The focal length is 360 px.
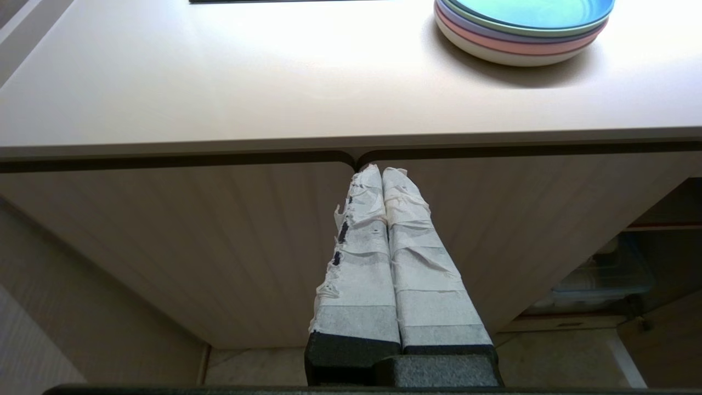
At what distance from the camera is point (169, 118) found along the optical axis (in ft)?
1.217

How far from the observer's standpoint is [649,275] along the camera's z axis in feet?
2.997

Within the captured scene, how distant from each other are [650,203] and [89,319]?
0.896 meters

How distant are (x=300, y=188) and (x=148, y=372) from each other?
673 millimetres

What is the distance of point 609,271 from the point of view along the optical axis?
3.097 feet

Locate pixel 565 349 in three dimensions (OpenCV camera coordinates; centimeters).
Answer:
(66.3, 45.9, 109.2)

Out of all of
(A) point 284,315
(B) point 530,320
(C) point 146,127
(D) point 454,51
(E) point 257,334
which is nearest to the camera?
(C) point 146,127

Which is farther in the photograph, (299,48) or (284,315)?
(284,315)

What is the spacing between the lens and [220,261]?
56.5cm

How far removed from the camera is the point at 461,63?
16.54 inches

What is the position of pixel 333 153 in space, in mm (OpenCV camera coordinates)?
(-19, -51, 376)

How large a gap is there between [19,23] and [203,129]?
0.295m

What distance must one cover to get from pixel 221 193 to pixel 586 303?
992mm

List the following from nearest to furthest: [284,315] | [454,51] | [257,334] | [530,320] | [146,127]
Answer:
[146,127] < [454,51] < [284,315] < [257,334] < [530,320]

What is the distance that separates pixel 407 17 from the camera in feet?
1.555

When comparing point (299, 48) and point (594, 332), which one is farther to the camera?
point (594, 332)

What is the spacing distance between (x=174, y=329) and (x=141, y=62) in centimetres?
70.5

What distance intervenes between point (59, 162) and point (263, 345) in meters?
0.798

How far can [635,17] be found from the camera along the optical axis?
0.482 meters

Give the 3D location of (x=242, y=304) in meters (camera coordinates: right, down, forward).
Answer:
(-0.225, 0.213, 0.735)

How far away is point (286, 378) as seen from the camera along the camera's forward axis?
3.419 feet

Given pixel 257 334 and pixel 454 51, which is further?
pixel 257 334

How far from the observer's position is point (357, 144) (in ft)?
1.181
